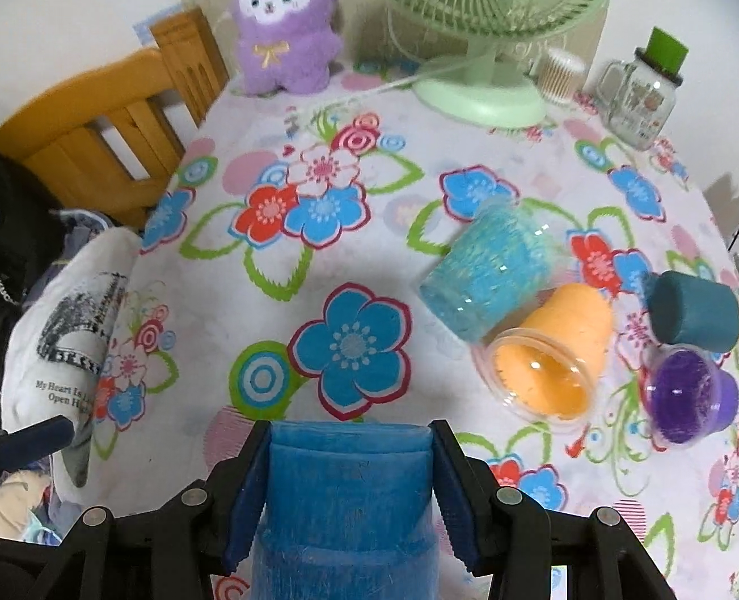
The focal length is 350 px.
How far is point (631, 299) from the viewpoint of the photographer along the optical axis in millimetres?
250

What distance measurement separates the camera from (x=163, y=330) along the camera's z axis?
0.25 m

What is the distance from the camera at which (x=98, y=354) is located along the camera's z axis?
36.1 cm

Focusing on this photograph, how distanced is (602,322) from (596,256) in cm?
11.7

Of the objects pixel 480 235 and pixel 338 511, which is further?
pixel 480 235

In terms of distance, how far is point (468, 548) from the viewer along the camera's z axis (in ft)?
0.20

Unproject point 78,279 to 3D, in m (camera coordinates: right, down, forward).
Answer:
(-0.459, -0.050, 0.414)

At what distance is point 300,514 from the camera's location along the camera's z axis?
0.265 ft

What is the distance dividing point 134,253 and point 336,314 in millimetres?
445

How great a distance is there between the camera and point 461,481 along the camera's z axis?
7.9cm

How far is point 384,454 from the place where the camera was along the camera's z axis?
0.290 feet

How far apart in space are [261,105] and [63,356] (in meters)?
0.42

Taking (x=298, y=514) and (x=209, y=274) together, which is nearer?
(x=298, y=514)

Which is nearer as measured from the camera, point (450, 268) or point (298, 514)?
point (298, 514)

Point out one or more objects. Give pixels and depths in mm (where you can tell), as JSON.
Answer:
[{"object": "dark teal cylinder", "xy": [694, 310]}, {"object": "green lid", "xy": [666, 50]}, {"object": "flowered desk cloth", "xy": [354, 248], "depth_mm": 277}, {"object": "purple plush toy", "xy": [283, 27]}, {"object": "green desk fan", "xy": [478, 38]}, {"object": "orange cup", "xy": [552, 361]}]

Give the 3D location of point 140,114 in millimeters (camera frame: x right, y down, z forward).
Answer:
(-382, -336, 445)

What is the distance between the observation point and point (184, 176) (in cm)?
33.4

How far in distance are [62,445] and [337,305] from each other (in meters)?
0.21
